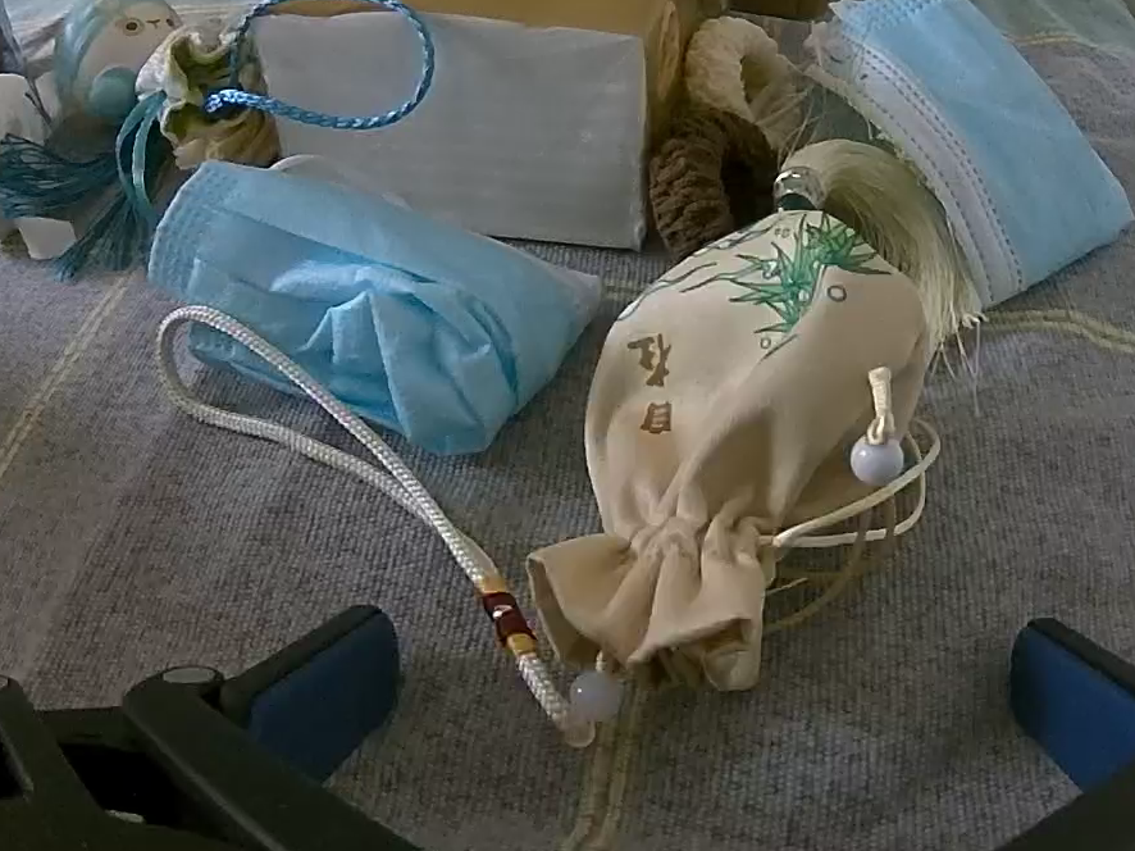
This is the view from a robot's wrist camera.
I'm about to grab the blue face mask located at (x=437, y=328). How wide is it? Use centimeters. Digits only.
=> 4.0
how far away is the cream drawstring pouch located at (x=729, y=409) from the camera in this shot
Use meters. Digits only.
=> 0.138
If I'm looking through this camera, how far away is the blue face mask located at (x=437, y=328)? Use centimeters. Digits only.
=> 16.7
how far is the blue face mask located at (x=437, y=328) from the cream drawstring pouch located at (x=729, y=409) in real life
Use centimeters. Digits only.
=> 6.2
